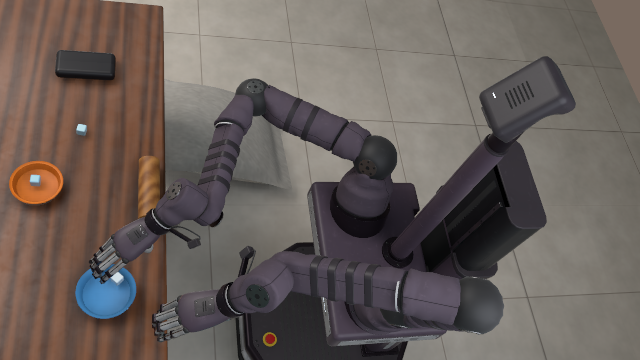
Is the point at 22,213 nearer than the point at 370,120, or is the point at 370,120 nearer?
the point at 22,213

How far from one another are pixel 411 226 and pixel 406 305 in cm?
50.3

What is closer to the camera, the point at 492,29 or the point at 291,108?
the point at 291,108

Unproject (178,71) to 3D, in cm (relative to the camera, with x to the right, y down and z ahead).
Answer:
(-65.2, -50.0, 282.2)

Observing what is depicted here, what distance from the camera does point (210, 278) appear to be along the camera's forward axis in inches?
93.40

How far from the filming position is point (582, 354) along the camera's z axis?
2636 mm

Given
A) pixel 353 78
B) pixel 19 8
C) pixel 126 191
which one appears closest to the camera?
pixel 126 191

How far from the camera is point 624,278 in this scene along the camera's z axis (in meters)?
2.90

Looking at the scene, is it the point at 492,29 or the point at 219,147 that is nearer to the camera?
the point at 219,147

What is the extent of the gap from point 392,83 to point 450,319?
222.7cm

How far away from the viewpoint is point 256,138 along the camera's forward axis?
2.54 meters

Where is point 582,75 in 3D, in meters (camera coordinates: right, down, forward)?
(1.526, -0.608, 3.560)

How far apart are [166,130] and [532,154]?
72.69 inches

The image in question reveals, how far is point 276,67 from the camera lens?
9.799ft

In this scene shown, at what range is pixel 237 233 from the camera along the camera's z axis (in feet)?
8.19

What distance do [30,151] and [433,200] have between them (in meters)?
1.07

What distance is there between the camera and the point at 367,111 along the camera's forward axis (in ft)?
9.84

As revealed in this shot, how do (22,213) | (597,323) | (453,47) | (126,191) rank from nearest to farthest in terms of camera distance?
1. (22,213)
2. (126,191)
3. (597,323)
4. (453,47)

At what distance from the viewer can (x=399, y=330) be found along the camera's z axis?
4.820 ft

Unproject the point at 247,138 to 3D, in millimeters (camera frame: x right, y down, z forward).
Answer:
(-296, -170, 2502)

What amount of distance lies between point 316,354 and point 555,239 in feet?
4.73

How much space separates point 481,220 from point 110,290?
91.4 cm

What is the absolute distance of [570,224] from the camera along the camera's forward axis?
2978 mm
